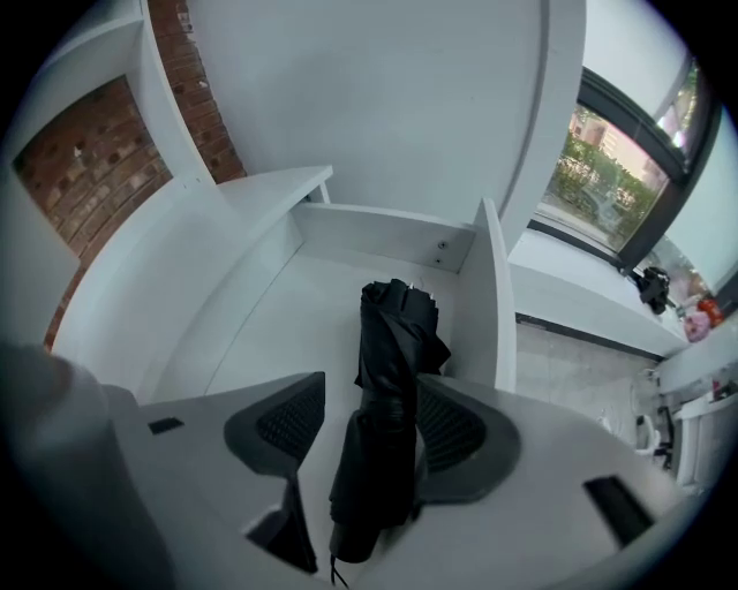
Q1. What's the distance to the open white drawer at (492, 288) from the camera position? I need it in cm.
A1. 11.5

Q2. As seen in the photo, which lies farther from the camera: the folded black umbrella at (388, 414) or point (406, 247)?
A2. point (406, 247)

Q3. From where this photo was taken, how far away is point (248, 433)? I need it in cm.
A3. 3.7

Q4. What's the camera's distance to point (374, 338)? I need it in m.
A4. 0.129

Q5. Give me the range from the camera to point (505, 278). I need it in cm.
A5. 11.2

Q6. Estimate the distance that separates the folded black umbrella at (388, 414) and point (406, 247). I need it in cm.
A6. 20.7

